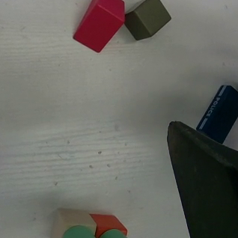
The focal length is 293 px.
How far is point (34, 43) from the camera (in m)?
0.258
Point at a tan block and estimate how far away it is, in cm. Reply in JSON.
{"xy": [71, 225], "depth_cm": 24.4}
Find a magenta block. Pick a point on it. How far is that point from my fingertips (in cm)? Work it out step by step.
Where the fingertips would meet: at (76, 142), depth ≈ 14.8 cm
Magenta block: at (99, 19), depth ≈ 25.3 cm
Forward = object depth - fingertip depth = 25.3 - 14.8 = 10.5 cm
Right of the fingertips ≈ 1.4 cm
Down from the fingertips ≈ -8.9 cm
Straight-line distance = √(forward² + right² + down²) = √(10.5² + 1.4² + (-8.9)²) = 13.8 cm
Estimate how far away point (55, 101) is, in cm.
26.5
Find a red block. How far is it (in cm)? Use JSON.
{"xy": [111, 223], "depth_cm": 26.5}
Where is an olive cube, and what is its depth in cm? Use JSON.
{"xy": [148, 16], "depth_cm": 26.2}
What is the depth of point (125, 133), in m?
0.288
